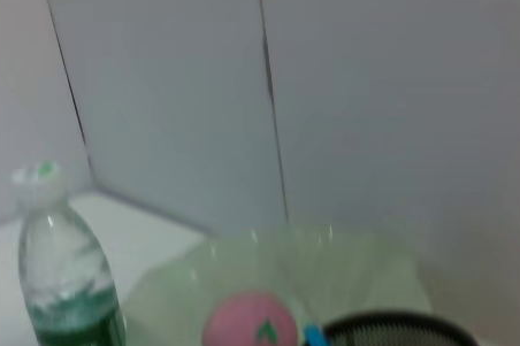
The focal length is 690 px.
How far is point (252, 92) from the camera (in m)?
0.600
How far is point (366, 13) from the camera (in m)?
0.470
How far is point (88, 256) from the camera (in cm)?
44.1
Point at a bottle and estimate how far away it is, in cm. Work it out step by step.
Location: (66, 278)
Edges: (26, 307), (114, 285)
Apparent size = sqrt((114 - 26)^2 + (307 - 285)^2) = 91 px
Actual size ≈ 5.8 cm
Depth = focal length * actual size / apparent size = 690 * 5.8 / 91 = 44.0 cm
